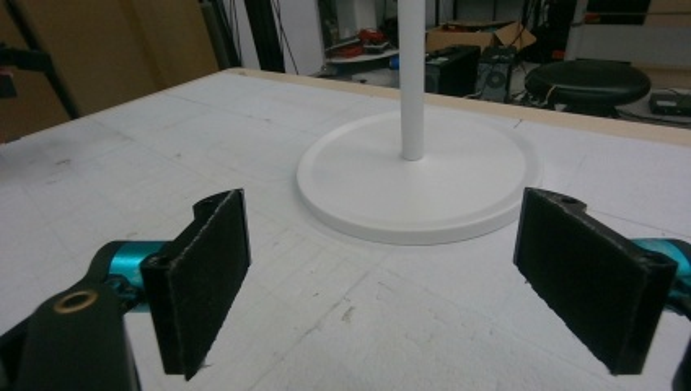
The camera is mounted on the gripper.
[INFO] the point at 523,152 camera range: 12 inches.
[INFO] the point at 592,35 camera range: 63 inches.
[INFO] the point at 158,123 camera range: 20 inches.
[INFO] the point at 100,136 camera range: 20 inches.
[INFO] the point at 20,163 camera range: 18 inches.
